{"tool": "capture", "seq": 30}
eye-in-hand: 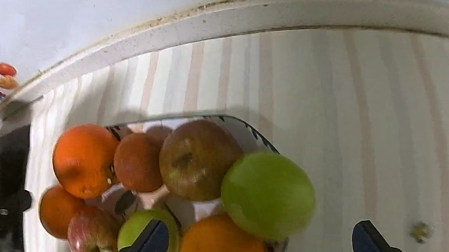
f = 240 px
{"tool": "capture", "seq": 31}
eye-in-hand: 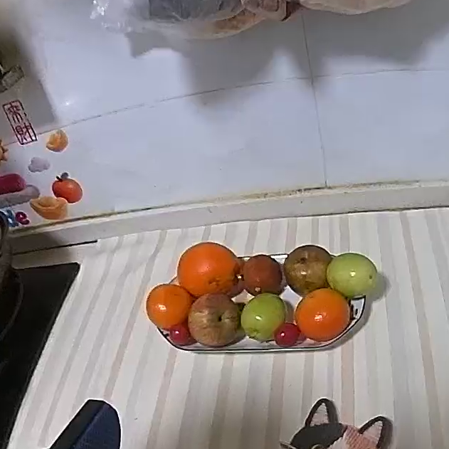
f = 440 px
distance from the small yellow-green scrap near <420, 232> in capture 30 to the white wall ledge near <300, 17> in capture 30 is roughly 25 cm
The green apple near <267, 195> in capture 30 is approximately 6 cm in width.
